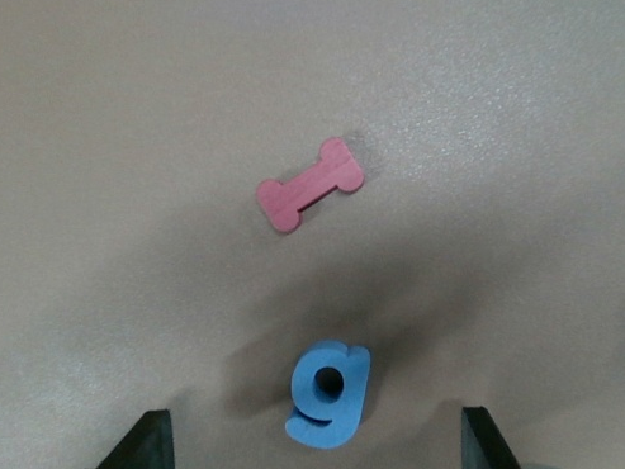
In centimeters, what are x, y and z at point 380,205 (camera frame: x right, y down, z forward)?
(2.2, -0.9, 15.3)

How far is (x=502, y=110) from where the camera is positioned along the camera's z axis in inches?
5.73

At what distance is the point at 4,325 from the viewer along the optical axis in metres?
0.176

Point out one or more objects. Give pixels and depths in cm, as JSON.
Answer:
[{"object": "small red letter", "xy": [309, 184], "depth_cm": 14.9}]

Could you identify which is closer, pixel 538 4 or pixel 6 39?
pixel 538 4

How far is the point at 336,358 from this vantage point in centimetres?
15.2

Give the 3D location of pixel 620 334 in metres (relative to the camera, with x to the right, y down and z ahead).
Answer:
(0.095, 0.031, 0.144)

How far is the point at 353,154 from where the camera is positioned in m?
0.154

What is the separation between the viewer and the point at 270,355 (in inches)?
6.39

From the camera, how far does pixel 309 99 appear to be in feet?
0.507

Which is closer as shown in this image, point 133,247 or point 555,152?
point 555,152

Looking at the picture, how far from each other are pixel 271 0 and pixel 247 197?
6.2 cm

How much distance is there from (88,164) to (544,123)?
14.6 centimetres

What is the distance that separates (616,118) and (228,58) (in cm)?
12.1

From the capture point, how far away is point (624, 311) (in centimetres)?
14.3

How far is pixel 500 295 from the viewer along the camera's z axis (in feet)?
0.489

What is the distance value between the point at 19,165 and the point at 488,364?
0.550ft
